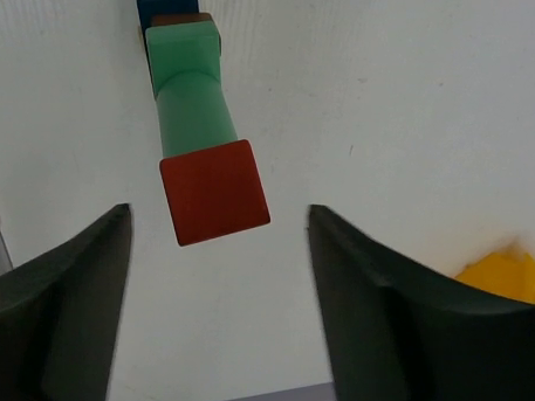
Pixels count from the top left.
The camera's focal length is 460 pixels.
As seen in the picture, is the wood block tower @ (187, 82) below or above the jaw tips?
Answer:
above
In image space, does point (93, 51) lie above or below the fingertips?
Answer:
above
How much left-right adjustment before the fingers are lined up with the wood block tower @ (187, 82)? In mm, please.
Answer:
left by 15
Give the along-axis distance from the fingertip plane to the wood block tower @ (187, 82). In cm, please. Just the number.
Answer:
5.9
